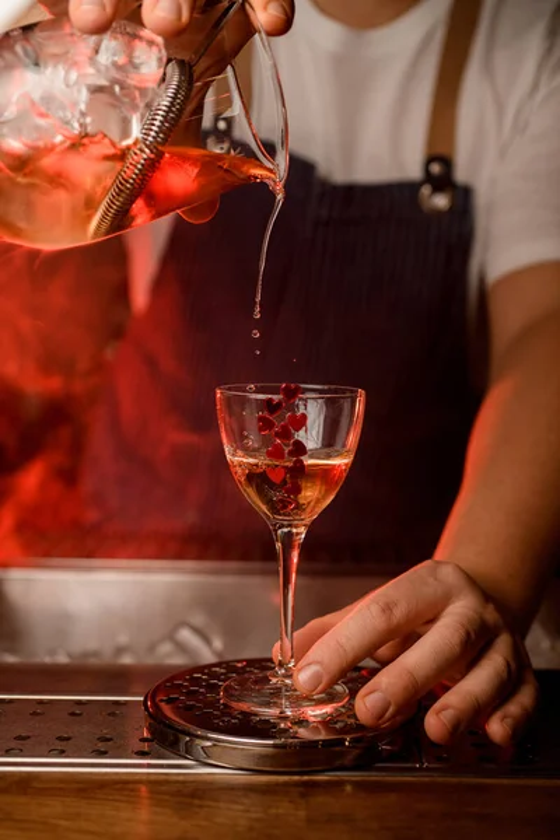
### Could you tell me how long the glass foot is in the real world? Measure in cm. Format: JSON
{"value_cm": 5.7}

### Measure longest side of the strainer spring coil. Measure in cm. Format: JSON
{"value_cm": 8.7}

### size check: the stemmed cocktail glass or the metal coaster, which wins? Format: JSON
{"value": "stemmed cocktail glass"}

